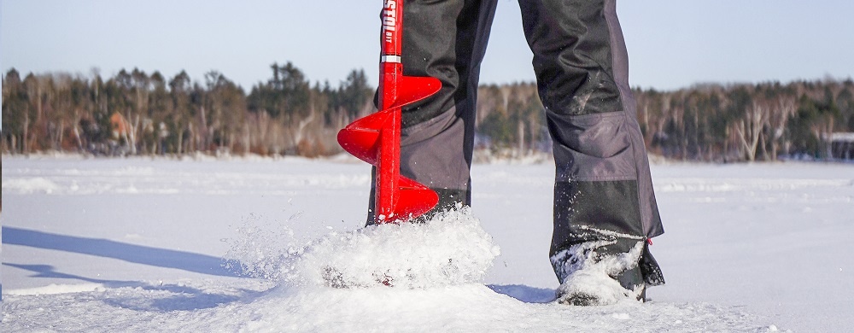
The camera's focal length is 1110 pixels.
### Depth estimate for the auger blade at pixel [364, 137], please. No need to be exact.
89 in

